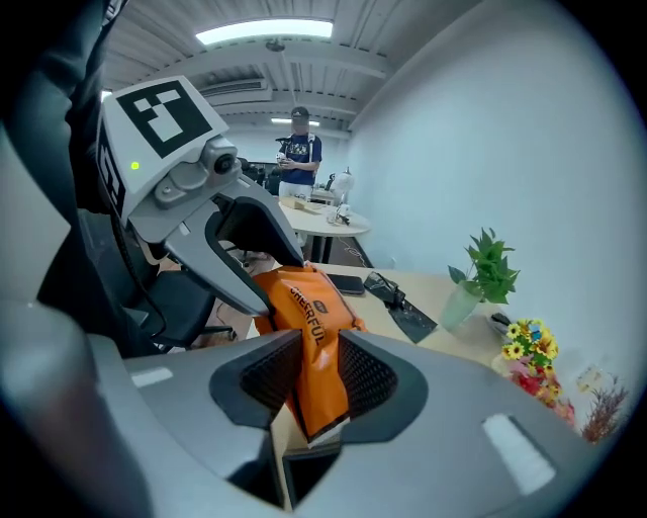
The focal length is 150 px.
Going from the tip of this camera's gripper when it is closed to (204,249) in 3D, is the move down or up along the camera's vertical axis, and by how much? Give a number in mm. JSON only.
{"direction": "up", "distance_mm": 57}

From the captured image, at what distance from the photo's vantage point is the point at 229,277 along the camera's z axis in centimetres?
9.4

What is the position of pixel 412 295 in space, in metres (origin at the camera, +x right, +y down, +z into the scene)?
(0.311, 0.139, 0.471)

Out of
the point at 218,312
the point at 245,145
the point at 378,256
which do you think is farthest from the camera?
the point at 245,145

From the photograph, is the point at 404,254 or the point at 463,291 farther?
the point at 404,254

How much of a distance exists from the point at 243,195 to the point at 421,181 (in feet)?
4.793

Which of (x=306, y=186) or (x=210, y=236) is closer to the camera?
(x=210, y=236)

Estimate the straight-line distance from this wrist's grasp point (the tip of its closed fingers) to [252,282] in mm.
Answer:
56

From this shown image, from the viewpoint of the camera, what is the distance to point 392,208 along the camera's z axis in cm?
157.7

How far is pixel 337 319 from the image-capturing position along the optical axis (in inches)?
4.20

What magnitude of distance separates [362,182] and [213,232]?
2.866m

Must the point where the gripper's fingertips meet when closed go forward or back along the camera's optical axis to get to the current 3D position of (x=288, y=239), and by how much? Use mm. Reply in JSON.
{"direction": "forward", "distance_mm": 49}

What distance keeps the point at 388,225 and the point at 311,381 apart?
1805 mm

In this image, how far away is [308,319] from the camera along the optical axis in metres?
0.100

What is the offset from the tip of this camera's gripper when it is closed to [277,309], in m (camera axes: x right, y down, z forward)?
(-0.029, -0.011, 0.007)

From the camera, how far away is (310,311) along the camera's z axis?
0.341ft

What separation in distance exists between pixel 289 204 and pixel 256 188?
126.0cm

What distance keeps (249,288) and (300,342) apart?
52mm

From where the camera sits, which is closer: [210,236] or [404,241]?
[210,236]

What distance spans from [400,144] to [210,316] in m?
2.485

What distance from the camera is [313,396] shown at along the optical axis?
3.30 inches

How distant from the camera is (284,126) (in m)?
3.347

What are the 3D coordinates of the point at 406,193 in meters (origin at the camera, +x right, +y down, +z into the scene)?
(0.820, -0.603, 1.315)

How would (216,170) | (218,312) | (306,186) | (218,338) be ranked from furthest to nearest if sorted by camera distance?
(306,186) > (218,312) > (218,338) > (216,170)

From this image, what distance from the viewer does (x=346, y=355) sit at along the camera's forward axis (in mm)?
86

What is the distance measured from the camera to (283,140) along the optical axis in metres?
1.476

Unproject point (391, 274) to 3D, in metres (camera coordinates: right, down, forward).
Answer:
(0.276, 0.076, 0.576)
